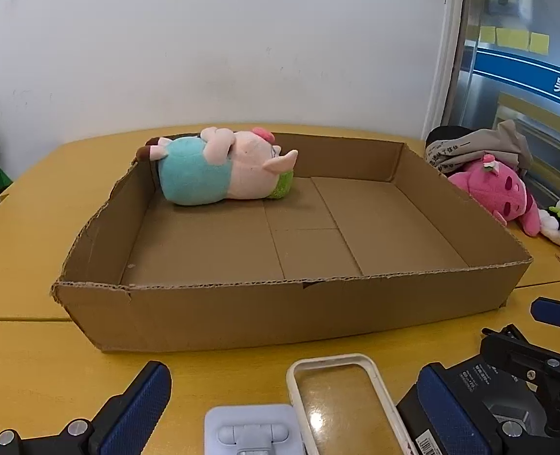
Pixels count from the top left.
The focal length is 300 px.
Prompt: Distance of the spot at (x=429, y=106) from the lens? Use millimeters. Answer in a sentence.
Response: The distance between the lens and the spot at (x=429, y=106) is 984 mm.

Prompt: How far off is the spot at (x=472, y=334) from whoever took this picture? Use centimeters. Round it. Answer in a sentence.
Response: The estimated depth of the spot at (x=472, y=334) from the camera is 25 cm.

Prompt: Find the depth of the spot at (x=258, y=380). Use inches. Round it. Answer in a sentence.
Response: Measured from the camera, the spot at (x=258, y=380) is 8 in away.

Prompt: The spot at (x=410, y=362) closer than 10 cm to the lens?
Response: no

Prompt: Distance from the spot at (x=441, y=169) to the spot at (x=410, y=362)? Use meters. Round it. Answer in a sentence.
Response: A straight line from the spot at (x=410, y=362) to the spot at (x=441, y=169) would be 0.58 m long.

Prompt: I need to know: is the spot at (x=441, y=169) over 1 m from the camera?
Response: no

